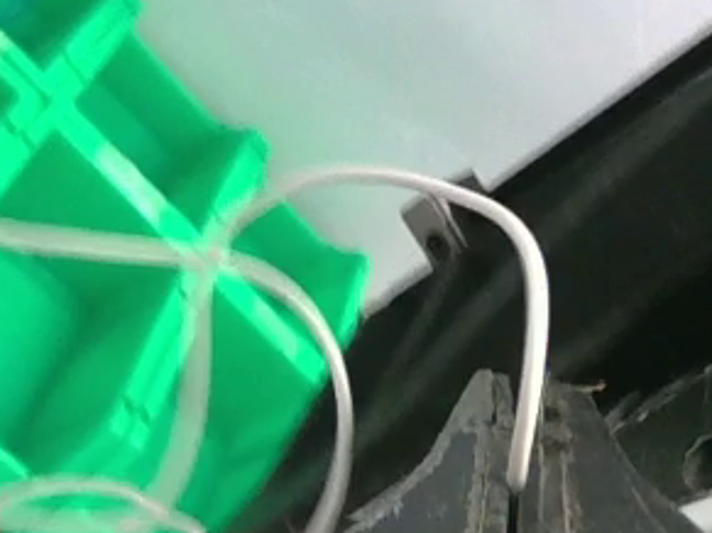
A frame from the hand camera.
1. How far does the camera sit from pixel 40,380 in cm? Return JSON.
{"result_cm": 60.7}
2. What's the camera's distance to pixel 529,314 in cm? Return JSON.
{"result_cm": 15.4}
3. Which of these is closer to the viewer: pixel 72,292 or pixel 294,167? Return JSON.
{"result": "pixel 72,292"}
4. Estimate depth: pixel 42,485. (in cm) Return JSON.
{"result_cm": 51.6}
5. Range to pixel 483,343 in cm? Return JSON.
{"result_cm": 16.2}
